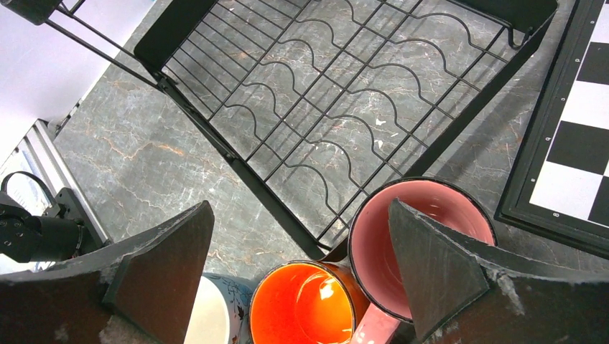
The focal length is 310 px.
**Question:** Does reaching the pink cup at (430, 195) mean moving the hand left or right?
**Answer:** right

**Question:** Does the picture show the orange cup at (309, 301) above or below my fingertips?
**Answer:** below

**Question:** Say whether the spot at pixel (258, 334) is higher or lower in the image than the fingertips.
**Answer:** lower

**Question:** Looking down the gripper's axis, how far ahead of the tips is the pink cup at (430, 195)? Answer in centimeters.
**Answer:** approx. 3.3 centimeters

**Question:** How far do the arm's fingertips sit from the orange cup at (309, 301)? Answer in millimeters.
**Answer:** approx. 179 millimeters

